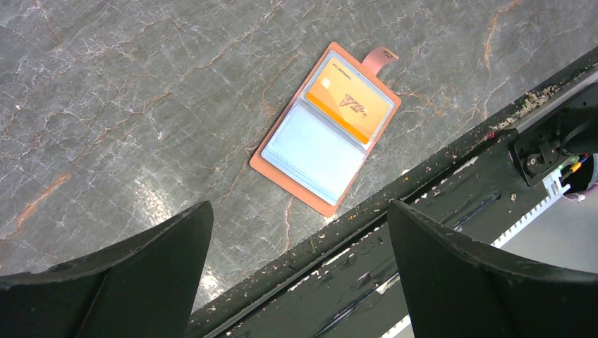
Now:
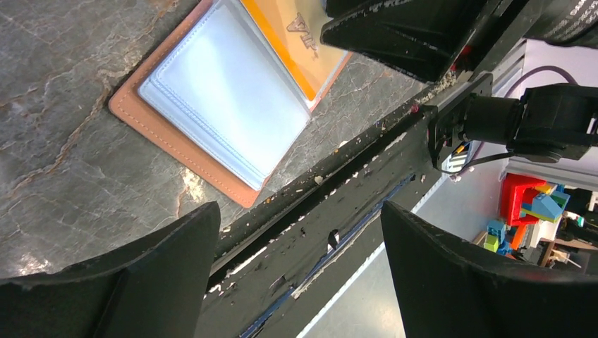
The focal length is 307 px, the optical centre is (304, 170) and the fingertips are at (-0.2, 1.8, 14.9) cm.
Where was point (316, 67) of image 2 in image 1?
[367, 122]
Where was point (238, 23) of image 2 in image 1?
[307, 111]
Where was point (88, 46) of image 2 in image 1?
[240, 138]
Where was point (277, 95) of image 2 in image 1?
[339, 146]
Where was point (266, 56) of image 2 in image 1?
[327, 124]
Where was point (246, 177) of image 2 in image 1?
[324, 196]
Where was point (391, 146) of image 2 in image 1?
[461, 169]
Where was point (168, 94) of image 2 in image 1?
[274, 154]
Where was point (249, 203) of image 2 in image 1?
[330, 215]
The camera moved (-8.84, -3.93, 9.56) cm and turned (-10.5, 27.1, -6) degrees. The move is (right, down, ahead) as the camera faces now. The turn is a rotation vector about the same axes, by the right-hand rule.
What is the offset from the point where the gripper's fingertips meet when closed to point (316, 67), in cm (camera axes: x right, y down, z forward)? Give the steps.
In image 1: (367, 122)
Lens distortion: small
Without the rotation = (367, 122) rotated by (10.5, -27.1, 6) degrees = (226, 59)
Shift in x = 226 − 316 = -90 px
Pixels from centre = 226 − 304 = -78 px
Depth = (focal length × move right − pixels from centre × move ahead) / shift = (307 × (-8.84) − (-78) × 9.56) / (-90) = (-2713.88 − (-745.68)) / (-90) = -1968.2 / (-90) = 21.9 cm
Right of the camera = (x − centre x) × depth / focal length = (316 − 304) × 21.9 / 307 = 0.9 cm
Down from the camera = (y − centre y) × depth / focal length = (67 − 170) × 21.9 / 307 = -7.3 cm
Offset = (right, down, depth) − fingertips = (0.9, -7.3, 21.9) − (-0.2, 1.8, 14.9) = (1.1, -9.1, 7.0) cm
Would closing now pinch that exact spot? no
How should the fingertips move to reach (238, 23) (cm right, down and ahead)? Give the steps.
In image 1: (307, 111)
Lens distortion: small
Without the rotation = (307, 111) rotated by (10.5, -27.1, 6) degrees = (157, 30)
Shift in x = 157 − 238 = -81 px
Pixels from centre = 157 − 304 = -147 px
Depth = (focal length × move right − pixels from centre × move ahead) / shift = (307 × (-8.84) − (-147) × 9.56) / (-81) = (-2713.88 − (-1405.32)) / (-81) = -1308.56 / (-81) = 16.2 cm
Right of the camera = (x − centre x) × depth / focal length = (238 − 304) × 16.2 / 307 = -3.5 cm
Down from the camera = (y − centre y) × depth / focal length = (23 − 170) × 16.2 / 307 = -7.8 cm
Offset = (right, down, depth) − fingertips = (-3.5, -7.8, 16.2) − (-0.2, 1.8, 14.9) = (-3.3, -9.6, 1.3) cm
Would closing now pinch that exact spot? no
